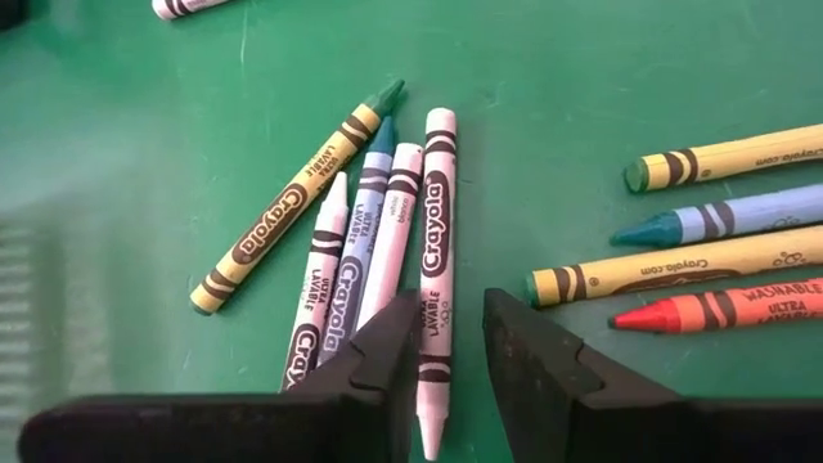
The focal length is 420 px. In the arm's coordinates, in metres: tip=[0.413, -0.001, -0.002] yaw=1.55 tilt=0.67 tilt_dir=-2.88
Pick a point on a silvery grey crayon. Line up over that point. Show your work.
Silvery grey crayon: pixel (355, 261)
Going straight down, the gripper lands at: (453, 308)
Gap right in the picture ≈ -0.026 m
Gap up in the picture ≈ 0.012 m
Picture right, in the arm's axes = (cos(yaw), sin(yaw)) = (cos(1.55), sin(1.55)) = (0.021, 1.000)
Picture up, in the arm's axes = (-sin(yaw), cos(yaw)) = (-1.000, 0.021)
Move = gap right × picture right + gap up × picture up = -0.026 × (0.021, 1.000) + 0.012 × (-1.000, 0.021) = (-0.013, -0.026) m
Target = tip + move = (0.413, -0.001) + (-0.013, -0.026) = (0.400, -0.027) m
Length of the move = √((-0.013)² + (-0.026)²) = 0.029 m
Lined up to begin with (within 0.02 m)? 0.029 ≥ 0.02, so no
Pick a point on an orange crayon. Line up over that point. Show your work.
Orange crayon: pixel (713, 310)
Going straight down, the gripper lands at: (453, 308)
Gap right in the picture ≈ 0.059 m
Gap up in the picture ≈ -0.003 m
Picture right, in the arm's axes = (cos(yaw), sin(yaw)) = (cos(1.55), sin(1.55)) = (0.021, 1.000)
Picture up, in the arm's axes = (-sin(yaw), cos(yaw)) = (-1.000, 0.021)
Move = gap right × picture right + gap up × picture up = 0.059 × (0.021, 1.000) + (-0.003) × (-1.000, 0.021) = (0.004, 0.059) m
Target = tip + move = (0.413, -0.001) + (0.004, 0.059) = (0.417, 0.058) m
Length of the move = √(0.004² + 0.059²) = 0.059 m
Lined up to begin with (within 0.02 m)? 0.059 ≥ 0.02, so no
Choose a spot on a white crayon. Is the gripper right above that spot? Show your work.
White crayon: pixel (406, 166)
Going straight down, the gripper lands at: (453, 308)
Gap right in the picture ≈ -0.012 m
Gap up in the picture ≈ 0.039 m
Picture right, in the arm's axes = (cos(yaw), sin(yaw)) = (cos(1.55), sin(1.55)) = (0.021, 1.000)
Picture up, in the arm's axes = (-sin(yaw), cos(yaw)) = (-1.000, 0.021)
Move = gap right × picture right + gap up × picture up = -0.012 × (0.021, 1.000) + 0.039 × (-1.000, 0.021) = (-0.039, -0.011) m
Target = tip + move = (0.413, -0.001) + (-0.039, -0.011) = (0.374, -0.012) m
Length of the move = √((-0.039)² + (-0.011)²) = 0.041 m
Lined up (within 0.02 m)? 0.041 ≥ 0.02, so no
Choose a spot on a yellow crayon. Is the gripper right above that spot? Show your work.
Yellow crayon: pixel (761, 252)
Going straight down, the gripper lands at: (453, 308)
Gap right in the picture ≈ 0.072 m
Gap up in the picture ≈ 0.009 m
Picture right, in the arm's axes = (cos(yaw), sin(yaw)) = (cos(1.55), sin(1.55)) = (0.021, 1.000)
Picture up, in the arm's axes = (-sin(yaw), cos(yaw)) = (-1.000, 0.021)
Move = gap right × picture right + gap up × picture up = 0.072 × (0.021, 1.000) + 0.009 × (-1.000, 0.021) = (-0.007, 0.072) m
Target = tip + move = (0.413, -0.001) + (-0.007, 0.072) = (0.406, 0.071) m
Length of the move = √((-0.007)² + 0.072²) = 0.072 m
Lined up (within 0.02 m)? 0.072 ≥ 0.02, so no
